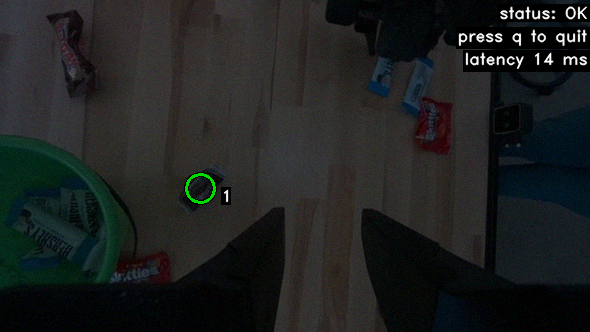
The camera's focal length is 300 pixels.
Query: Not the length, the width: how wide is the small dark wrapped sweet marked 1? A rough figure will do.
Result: 3 centimetres
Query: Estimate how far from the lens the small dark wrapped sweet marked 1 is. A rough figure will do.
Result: 37 centimetres
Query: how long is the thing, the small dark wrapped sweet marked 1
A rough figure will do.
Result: 7 centimetres
